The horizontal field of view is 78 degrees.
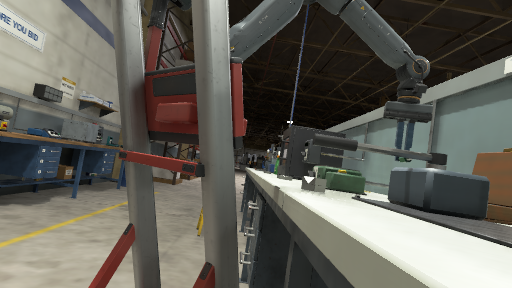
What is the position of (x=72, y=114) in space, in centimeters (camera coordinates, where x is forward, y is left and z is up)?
(558.8, 323.4, 52.0)

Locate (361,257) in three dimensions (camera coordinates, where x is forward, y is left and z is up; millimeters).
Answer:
(263, -88, -94)

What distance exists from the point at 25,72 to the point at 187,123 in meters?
4.68

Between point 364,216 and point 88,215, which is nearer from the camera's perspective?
point 364,216

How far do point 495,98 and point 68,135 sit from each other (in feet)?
18.15

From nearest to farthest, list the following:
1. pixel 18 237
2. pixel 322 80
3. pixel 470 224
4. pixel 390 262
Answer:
pixel 390 262 < pixel 470 224 < pixel 18 237 < pixel 322 80

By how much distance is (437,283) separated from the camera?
170mm

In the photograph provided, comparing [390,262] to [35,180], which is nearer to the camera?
[390,262]

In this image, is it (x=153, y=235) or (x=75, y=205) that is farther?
(x=75, y=205)

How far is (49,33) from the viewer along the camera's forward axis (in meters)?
4.69

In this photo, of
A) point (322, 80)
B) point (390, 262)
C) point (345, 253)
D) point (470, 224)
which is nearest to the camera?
point (390, 262)

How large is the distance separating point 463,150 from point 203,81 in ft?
3.50

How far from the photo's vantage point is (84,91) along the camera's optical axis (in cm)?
589.8

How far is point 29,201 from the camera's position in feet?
13.62

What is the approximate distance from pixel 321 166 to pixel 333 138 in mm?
615

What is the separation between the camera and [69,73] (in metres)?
5.36

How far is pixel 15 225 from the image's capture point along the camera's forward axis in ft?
9.92

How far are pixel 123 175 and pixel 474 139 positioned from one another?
7.13 meters

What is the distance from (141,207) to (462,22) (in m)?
16.64

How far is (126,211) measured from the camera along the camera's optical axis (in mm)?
4476

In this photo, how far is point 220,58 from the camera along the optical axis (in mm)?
670

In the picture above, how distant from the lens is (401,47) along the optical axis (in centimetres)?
94.2

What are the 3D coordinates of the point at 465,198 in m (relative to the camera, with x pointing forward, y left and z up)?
(0.660, -0.436, -0.113)
